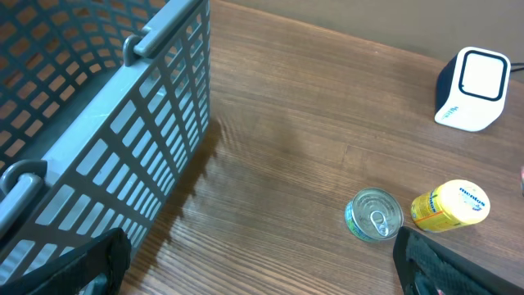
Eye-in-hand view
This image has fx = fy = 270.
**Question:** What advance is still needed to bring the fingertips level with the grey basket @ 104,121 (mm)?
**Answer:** 74 millimetres forward.

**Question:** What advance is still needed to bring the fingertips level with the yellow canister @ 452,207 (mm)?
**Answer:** 195 millimetres forward.

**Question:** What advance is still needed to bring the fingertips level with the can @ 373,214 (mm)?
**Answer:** 230 millimetres forward.

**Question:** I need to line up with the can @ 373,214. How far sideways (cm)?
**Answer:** Close to 16.1 centimetres right.

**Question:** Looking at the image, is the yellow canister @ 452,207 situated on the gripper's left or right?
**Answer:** The answer is right.

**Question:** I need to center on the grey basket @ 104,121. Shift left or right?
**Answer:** From what I can see, left.

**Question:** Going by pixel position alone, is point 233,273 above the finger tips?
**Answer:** No.

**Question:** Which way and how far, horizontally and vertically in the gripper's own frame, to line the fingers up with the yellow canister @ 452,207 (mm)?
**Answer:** Move 240 millimetres right and 141 millimetres down.

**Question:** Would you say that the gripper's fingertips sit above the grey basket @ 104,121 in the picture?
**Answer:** No.

